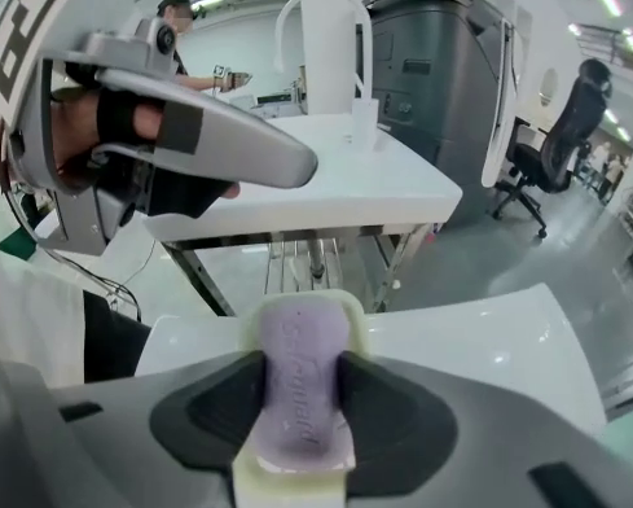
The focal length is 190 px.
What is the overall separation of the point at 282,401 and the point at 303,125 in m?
0.704

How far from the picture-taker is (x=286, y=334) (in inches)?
3.94

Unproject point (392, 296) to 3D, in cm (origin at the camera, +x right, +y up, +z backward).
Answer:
(18.0, -9.9, -44.1)

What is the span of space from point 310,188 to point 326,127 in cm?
42.4

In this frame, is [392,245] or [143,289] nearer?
[392,245]

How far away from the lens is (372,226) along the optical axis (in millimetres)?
272

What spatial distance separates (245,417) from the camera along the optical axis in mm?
79

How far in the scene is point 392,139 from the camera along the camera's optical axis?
14.87 inches

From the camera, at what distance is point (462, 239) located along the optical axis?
34.88 inches

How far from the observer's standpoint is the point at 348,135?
0.482m

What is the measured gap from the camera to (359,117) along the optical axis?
1.163ft

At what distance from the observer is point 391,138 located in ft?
1.256

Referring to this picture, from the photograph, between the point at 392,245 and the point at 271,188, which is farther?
the point at 392,245

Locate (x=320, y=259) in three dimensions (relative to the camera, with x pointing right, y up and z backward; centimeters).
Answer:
(1.5, -2.2, -72.2)

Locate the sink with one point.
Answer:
(496,342)

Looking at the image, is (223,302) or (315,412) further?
(223,302)

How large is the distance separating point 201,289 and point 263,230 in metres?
0.226

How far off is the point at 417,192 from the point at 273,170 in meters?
0.223
